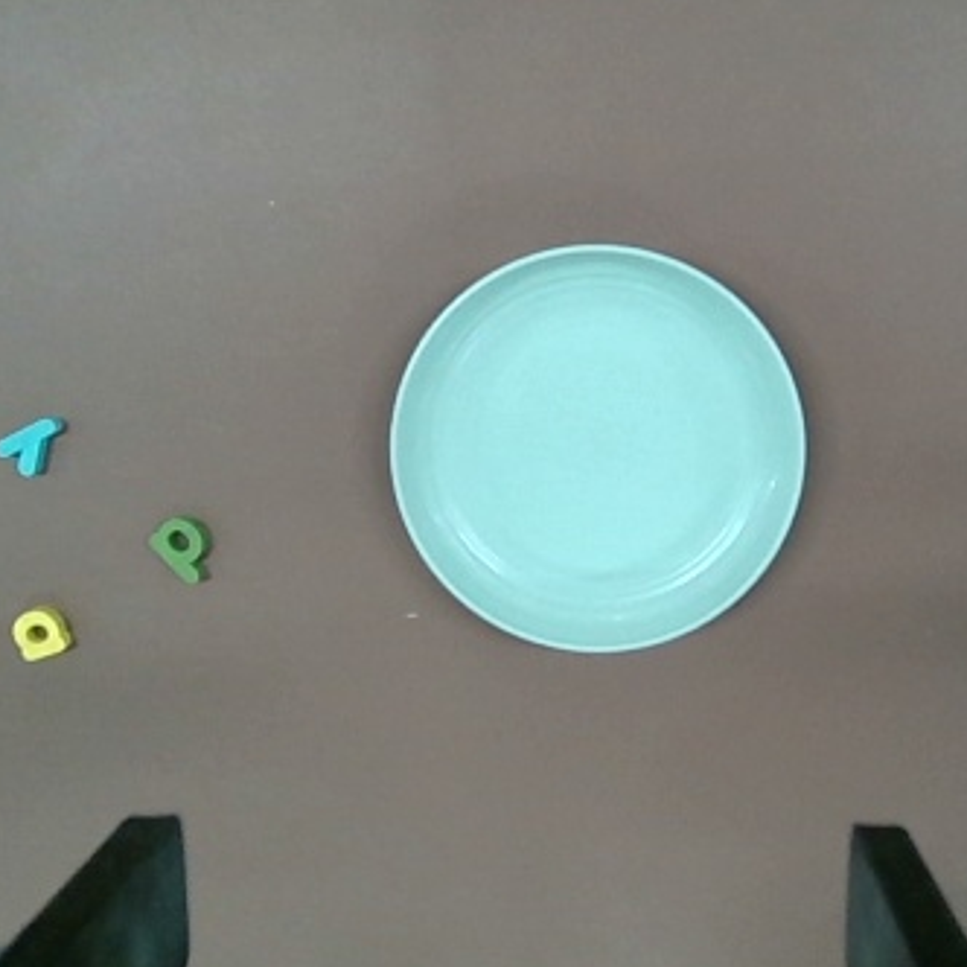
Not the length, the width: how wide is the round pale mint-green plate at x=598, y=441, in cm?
roughly 20 cm

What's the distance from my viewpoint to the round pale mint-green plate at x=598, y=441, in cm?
roughly 56 cm

